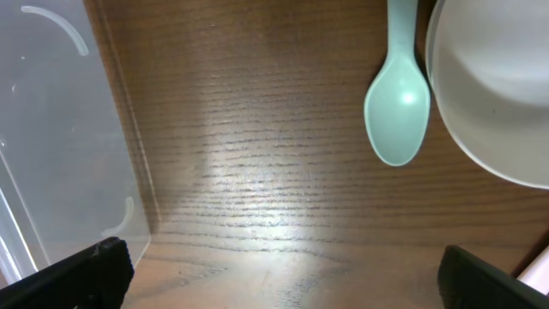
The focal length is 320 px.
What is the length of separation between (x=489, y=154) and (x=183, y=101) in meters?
0.16

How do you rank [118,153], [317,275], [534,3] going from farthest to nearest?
[317,275]
[118,153]
[534,3]

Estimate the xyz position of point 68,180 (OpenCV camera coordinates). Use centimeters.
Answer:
(-13.5, 1.7, 21.3)

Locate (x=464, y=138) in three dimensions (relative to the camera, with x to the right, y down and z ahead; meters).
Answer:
(0.083, -0.007, 0.139)

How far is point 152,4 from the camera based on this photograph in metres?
0.17

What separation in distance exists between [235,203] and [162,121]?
0.222 ft

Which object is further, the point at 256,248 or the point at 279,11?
the point at 256,248

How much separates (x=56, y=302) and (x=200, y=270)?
173 mm

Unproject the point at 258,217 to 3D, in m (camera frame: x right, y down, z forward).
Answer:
(-0.010, 0.041, 0.210)

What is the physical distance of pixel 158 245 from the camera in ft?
0.75

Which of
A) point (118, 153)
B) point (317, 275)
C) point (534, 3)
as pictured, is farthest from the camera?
point (317, 275)

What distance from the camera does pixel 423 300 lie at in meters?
0.22

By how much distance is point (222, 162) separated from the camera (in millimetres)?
198

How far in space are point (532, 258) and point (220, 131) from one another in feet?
0.69

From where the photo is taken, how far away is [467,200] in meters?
0.19

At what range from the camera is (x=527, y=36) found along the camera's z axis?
15.2cm

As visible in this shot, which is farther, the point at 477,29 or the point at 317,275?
the point at 317,275

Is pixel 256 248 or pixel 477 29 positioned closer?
pixel 477 29

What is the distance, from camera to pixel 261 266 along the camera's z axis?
0.23 meters

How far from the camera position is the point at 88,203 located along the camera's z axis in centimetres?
21.8

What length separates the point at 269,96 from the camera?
7.04 inches

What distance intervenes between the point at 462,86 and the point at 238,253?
0.17m

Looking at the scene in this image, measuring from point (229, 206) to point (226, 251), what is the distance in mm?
36
